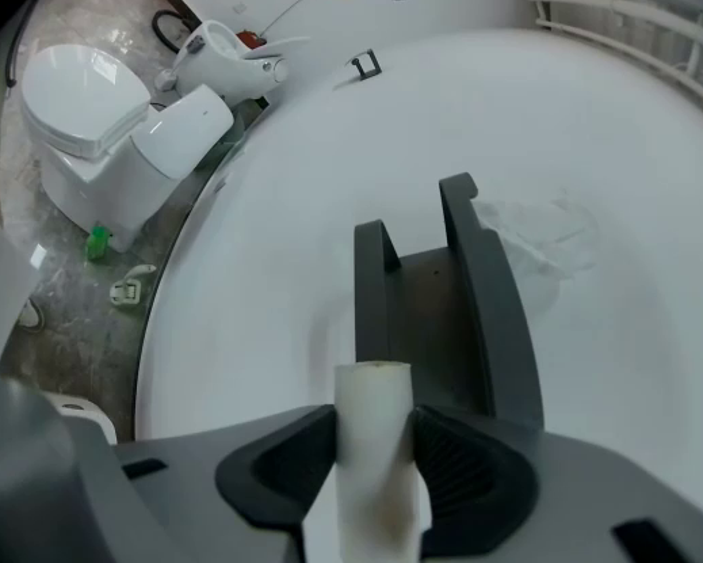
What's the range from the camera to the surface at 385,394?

The camera is 0.085 m from the surface at 385,394.

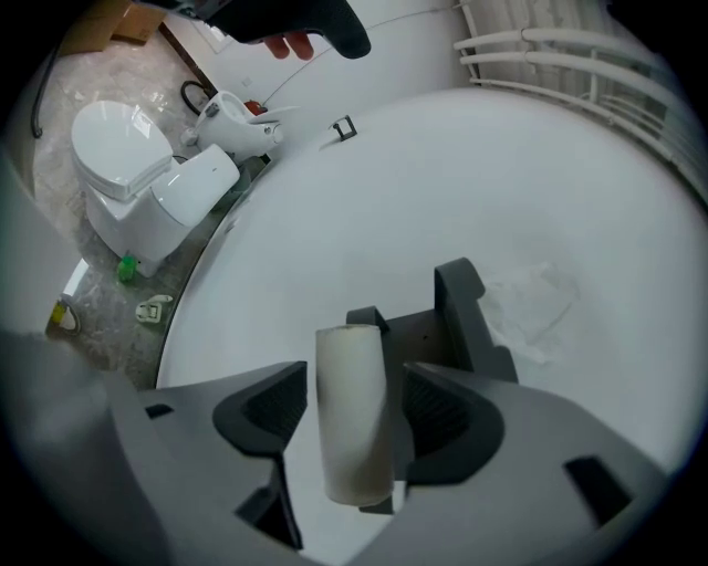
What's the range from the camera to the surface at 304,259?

The camera is 0.302 m from the surface at 304,259.

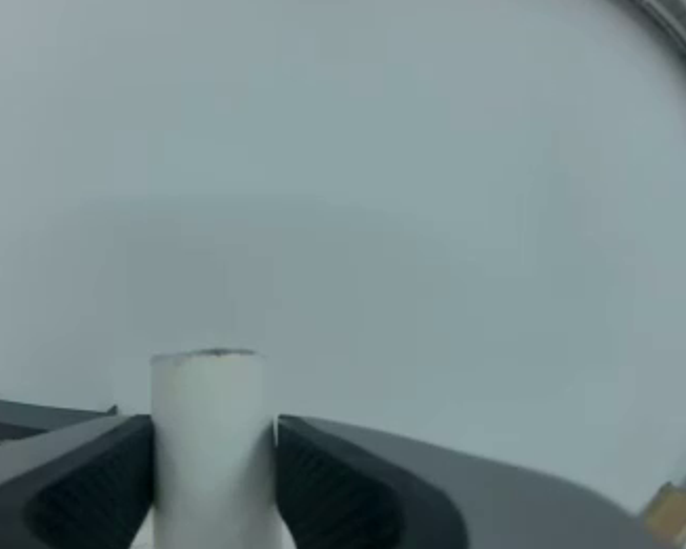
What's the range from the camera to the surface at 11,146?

The camera is 0.238 m from the surface at 11,146.

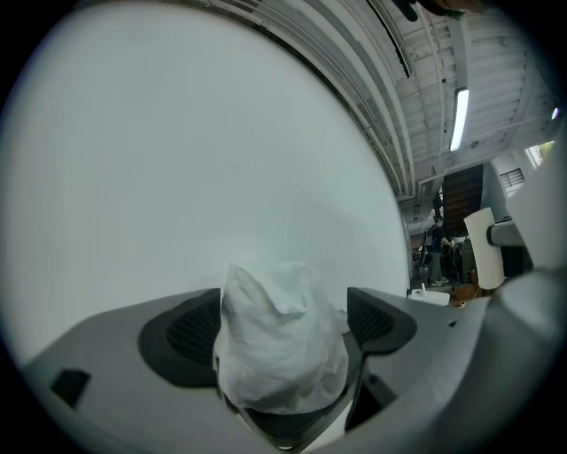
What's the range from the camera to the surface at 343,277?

The camera is 0.218 m from the surface at 343,277.

